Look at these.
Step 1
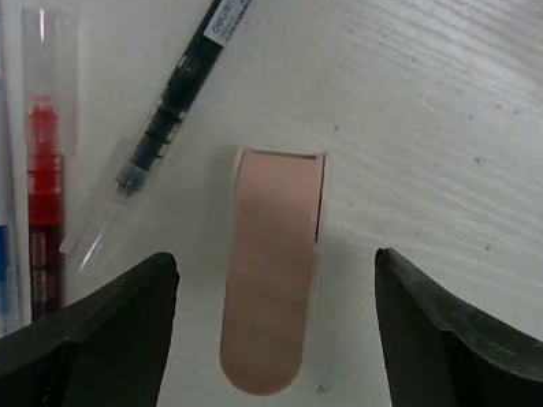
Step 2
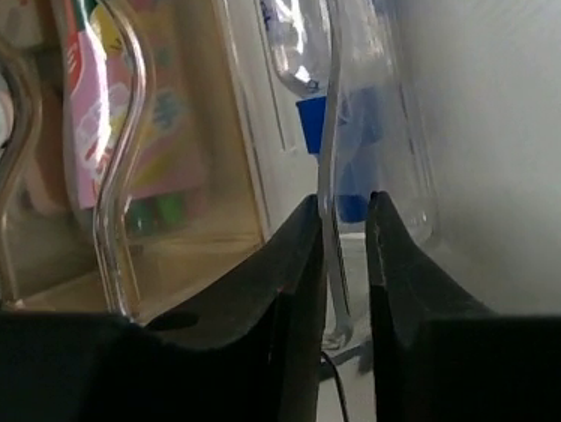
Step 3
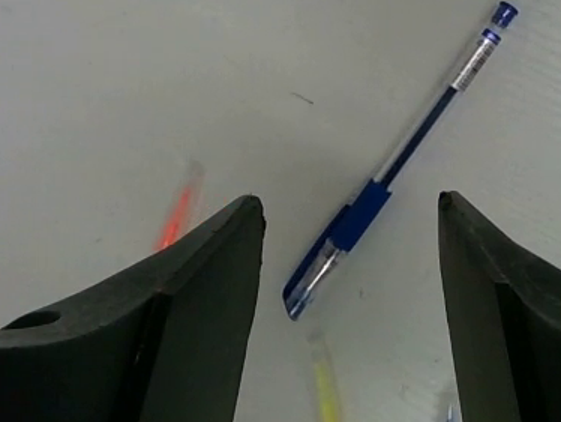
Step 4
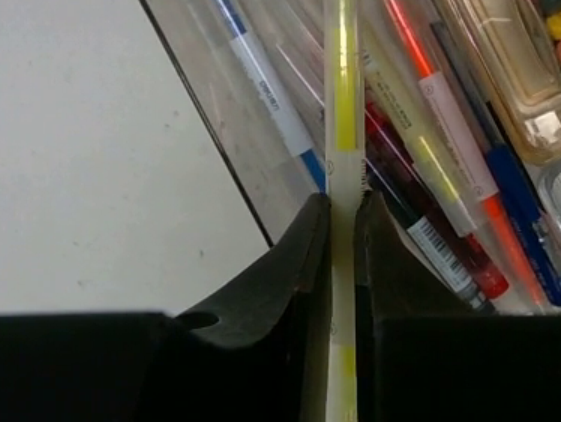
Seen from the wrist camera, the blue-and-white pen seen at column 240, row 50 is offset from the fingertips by 1.7 in left.
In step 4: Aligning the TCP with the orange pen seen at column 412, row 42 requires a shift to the right.
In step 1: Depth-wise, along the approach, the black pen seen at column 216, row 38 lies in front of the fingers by 2.2 in.
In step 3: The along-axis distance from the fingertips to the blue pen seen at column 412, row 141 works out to 2.5 in.
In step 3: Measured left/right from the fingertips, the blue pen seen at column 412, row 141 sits 0.9 in right.
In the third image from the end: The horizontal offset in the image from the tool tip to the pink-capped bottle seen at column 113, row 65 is 3.0 in left.
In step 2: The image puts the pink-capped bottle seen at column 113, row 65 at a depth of 7.5 in.
